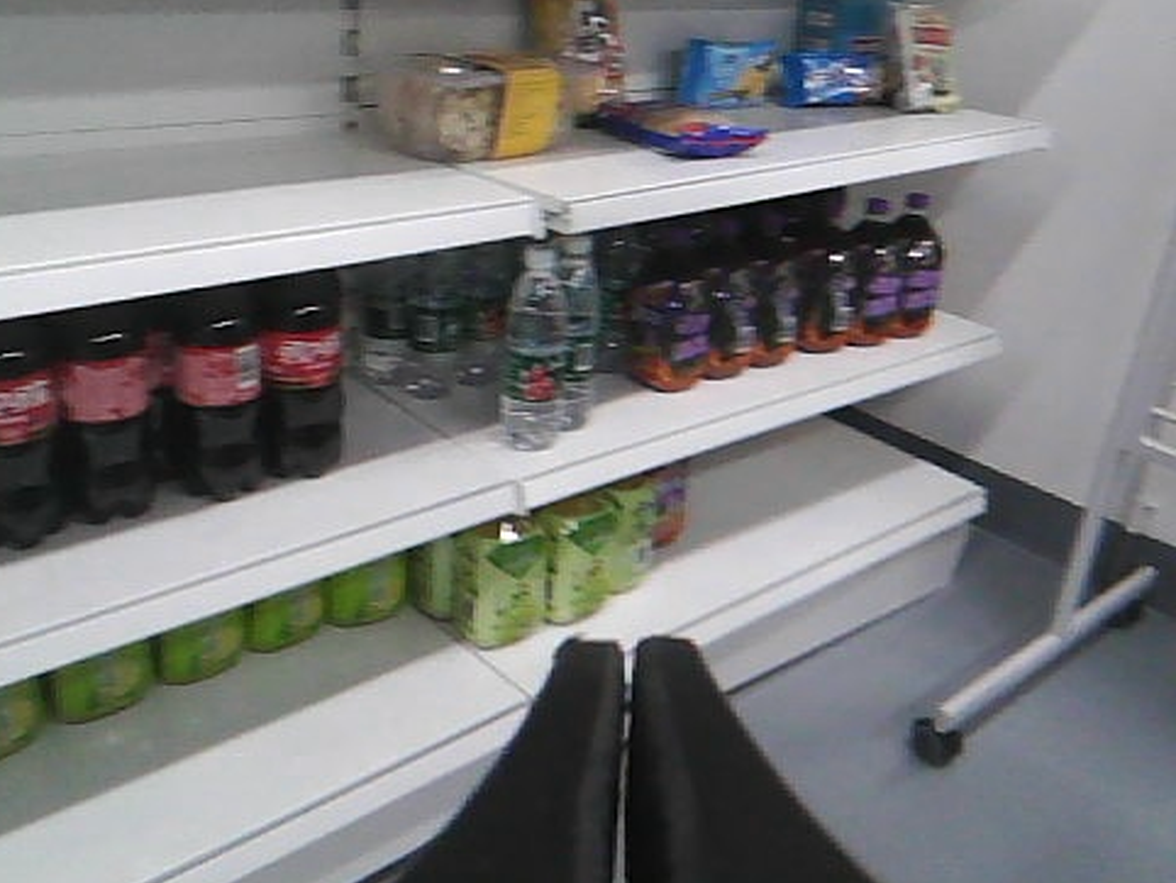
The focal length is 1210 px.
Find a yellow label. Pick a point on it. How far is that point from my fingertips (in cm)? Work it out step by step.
Where the fingertips would meet: at (629, 726), depth ≈ 12.0 cm
Yellow label: at (530, 84), depth ≈ 121.8 cm
Forward = object depth - fingertip depth = 121.8 - 12.0 = 109.8 cm
Right of the fingertips ≈ -9.9 cm
Down from the fingertips ≈ -37.3 cm
Total distance = √(forward² + right² + down²) = √(109.8² + (-9.9)² + (-37.3)²) = 116.4 cm
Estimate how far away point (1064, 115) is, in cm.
183.9
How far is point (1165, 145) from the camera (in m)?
1.742
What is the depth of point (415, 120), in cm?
120.4
